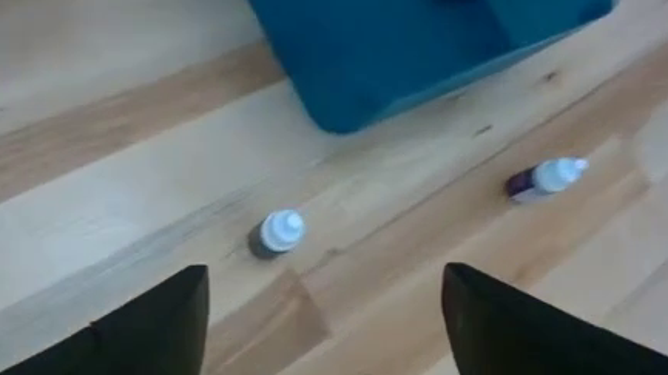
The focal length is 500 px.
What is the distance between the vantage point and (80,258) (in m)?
0.216

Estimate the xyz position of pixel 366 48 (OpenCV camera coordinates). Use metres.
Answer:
(0.019, -0.085, 0.312)

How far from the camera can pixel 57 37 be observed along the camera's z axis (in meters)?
0.240

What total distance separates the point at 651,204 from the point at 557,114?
0.304ft

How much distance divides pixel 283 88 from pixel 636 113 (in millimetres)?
273

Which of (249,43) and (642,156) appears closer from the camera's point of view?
(249,43)

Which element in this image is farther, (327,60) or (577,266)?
(577,266)

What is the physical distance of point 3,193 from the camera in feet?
0.692

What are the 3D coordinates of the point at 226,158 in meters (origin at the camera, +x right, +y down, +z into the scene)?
(-0.057, -0.015, 0.257)

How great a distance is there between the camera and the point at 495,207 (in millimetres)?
315

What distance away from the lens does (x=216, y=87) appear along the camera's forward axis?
266 millimetres

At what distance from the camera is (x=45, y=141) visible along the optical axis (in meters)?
0.224

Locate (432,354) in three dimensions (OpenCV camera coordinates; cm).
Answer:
(5.2, 9.0, 27.1)

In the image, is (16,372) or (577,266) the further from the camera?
(577,266)

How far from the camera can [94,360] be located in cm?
6.2

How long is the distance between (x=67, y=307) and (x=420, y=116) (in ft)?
0.725

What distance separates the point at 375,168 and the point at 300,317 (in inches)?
3.74

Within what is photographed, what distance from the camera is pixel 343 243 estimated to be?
0.269 meters

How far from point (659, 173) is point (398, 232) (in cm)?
22.1

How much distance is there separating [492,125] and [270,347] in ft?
0.656

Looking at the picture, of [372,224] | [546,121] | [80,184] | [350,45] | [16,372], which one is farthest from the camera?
[546,121]

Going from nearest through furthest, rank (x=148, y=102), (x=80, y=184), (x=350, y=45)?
(x=80, y=184)
(x=148, y=102)
(x=350, y=45)

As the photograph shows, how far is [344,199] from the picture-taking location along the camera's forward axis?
27.7 cm
